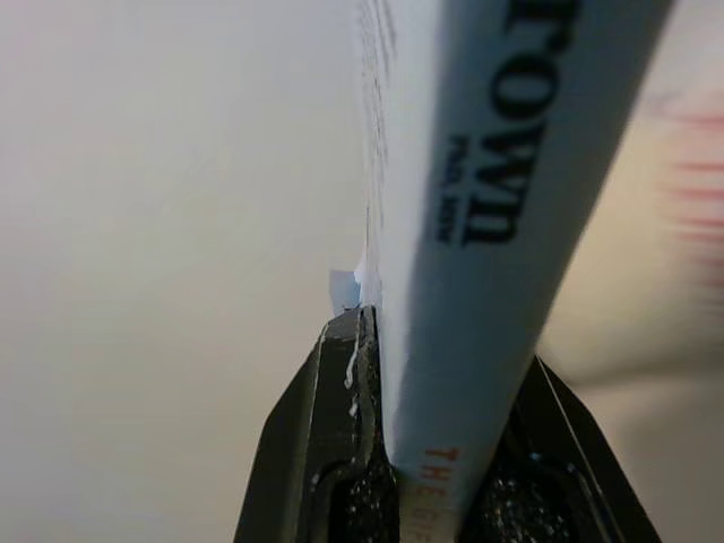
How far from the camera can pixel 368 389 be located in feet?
0.22

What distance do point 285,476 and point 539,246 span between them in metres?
0.04

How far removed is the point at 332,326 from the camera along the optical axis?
8.0 cm

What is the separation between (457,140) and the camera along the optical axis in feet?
0.15

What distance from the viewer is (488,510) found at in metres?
0.06

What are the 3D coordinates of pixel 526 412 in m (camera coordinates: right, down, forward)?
(0.023, 0.020, 0.065)

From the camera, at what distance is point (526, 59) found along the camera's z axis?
0.04 metres

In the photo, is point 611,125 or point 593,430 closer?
point 611,125

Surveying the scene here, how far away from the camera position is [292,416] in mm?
66

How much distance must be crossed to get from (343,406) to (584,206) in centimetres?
4.1

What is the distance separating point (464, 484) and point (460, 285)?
0.03m

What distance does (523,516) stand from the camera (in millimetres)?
58

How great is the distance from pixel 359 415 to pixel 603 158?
0.04 metres

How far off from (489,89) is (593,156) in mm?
13

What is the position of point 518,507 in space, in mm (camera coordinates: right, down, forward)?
(20, 30, 59)

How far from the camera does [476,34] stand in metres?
0.04

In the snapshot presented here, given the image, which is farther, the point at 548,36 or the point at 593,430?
the point at 593,430

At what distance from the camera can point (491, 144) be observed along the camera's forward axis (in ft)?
0.15

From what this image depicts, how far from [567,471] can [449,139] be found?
0.148 ft

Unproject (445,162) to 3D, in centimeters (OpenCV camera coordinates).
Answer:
(0.8, -1.1, 4.8)

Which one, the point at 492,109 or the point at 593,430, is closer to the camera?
the point at 492,109
